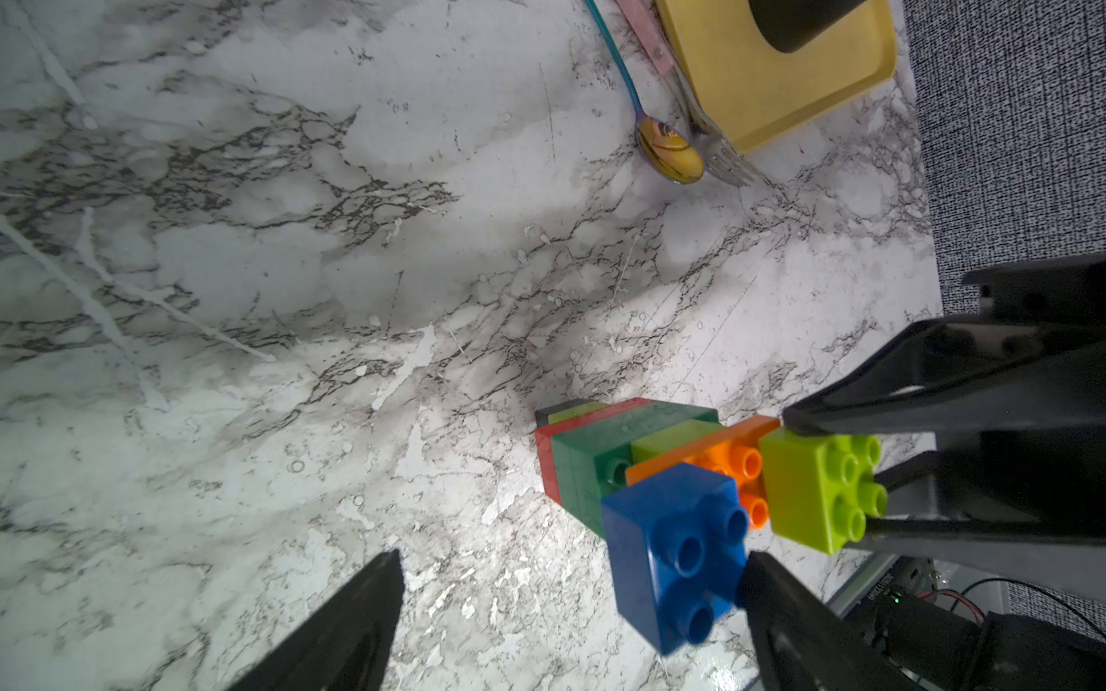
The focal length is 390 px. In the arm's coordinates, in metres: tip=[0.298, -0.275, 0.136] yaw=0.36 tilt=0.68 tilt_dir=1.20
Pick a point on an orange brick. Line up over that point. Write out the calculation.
Orange brick: pixel (723, 452)
Spot straight below the gripper: (453, 460)
Offset right in the image: about 0.055 m
Offset up in the image: about 0.022 m
Image right, in the arm's axes = (cos(yaw), sin(yaw)) = (cos(0.36), sin(0.36)) = (0.936, 0.352)
Image up, in the arm's axes = (-sin(yaw), cos(yaw)) = (-0.352, 0.936)
Move = offset right * image right + offset up * image up = 0.055 * (0.936, 0.352) + 0.022 * (-0.352, 0.936) = (0.044, 0.040) m
New position = tip + move = (0.298, -0.275) + (0.044, 0.040) = (0.342, -0.235) m
Distance to move = sqrt(0.044^2 + 0.040^2) = 0.059 m
Lined up to begin with (within 0.02 m)? 0.059 >= 0.02, so no
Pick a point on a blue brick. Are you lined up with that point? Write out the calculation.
Blue brick: pixel (677, 519)
Spot straight below the gripper: (453, 460)
Offset right in the image: about 0.016 m
Offset up in the image: about 0.016 m (measured in the arm's xy plane; from this camera angle, the point appears below the landing spot)
Image right, in the arm's axes = (cos(yaw), sin(yaw)) = (cos(0.36), sin(0.36)) = (0.936, 0.352)
Image up, in the arm's axes = (-sin(yaw), cos(yaw)) = (-0.352, 0.936)
Move = offset right * image right + offset up * image up = 0.016 * (0.936, 0.352) + 0.016 * (-0.352, 0.936) = (0.009, 0.021) m
New position = tip + move = (0.298, -0.275) + (0.009, 0.021) = (0.307, -0.254) m
Distance to move = sqrt(0.009^2 + 0.021^2) = 0.023 m
Lined up (within 0.02 m)? 0.023 >= 0.02, so no
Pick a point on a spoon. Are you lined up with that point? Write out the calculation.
Spoon: pixel (666, 150)
Spot straight below the gripper: (453, 460)
Offset right in the image: about 0.129 m
Offset up in the image: about 0.176 m
Image right, in the arm's axes = (cos(yaw), sin(yaw)) = (cos(0.36), sin(0.36)) = (0.936, 0.352)
Image up, in the arm's axes = (-sin(yaw), cos(yaw)) = (-0.352, 0.936)
Move = offset right * image right + offset up * image up = 0.129 * (0.936, 0.352) + 0.176 * (-0.352, 0.936) = (0.059, 0.210) m
New position = tip + move = (0.298, -0.275) + (0.059, 0.210) = (0.357, -0.065) m
Distance to move = sqrt(0.059^2 + 0.210^2) = 0.218 m
Lined up (within 0.02 m)? 0.218 >= 0.02, so no
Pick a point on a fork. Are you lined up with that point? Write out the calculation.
Fork: pixel (723, 162)
Spot straight below the gripper: (453, 460)
Offset right in the image: about 0.197 m
Offset up in the image: about 0.188 m
Image right, in the arm's axes = (cos(yaw), sin(yaw)) = (cos(0.36), sin(0.36)) = (0.936, 0.352)
Image up, in the arm's axes = (-sin(yaw), cos(yaw)) = (-0.352, 0.936)
Move = offset right * image right + offset up * image up = 0.197 * (0.936, 0.352) + 0.188 * (-0.352, 0.936) = (0.118, 0.245) m
New position = tip + move = (0.298, -0.275) + (0.118, 0.245) = (0.416, -0.030) m
Distance to move = sqrt(0.118^2 + 0.245^2) = 0.272 m
Lined up (within 0.02 m)? 0.272 >= 0.02, so no
